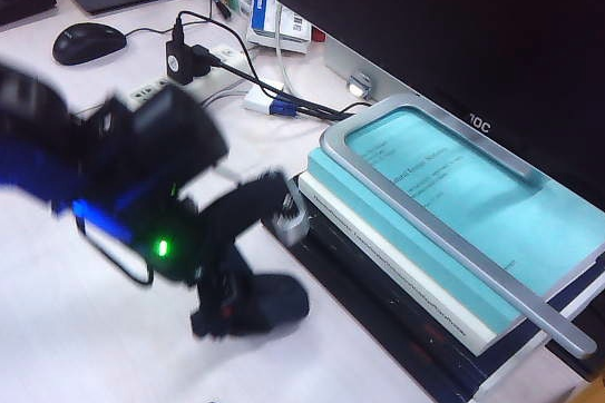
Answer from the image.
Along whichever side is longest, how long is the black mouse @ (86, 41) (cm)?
10.0 centimeters

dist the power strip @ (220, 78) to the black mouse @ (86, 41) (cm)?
21.8 centimeters

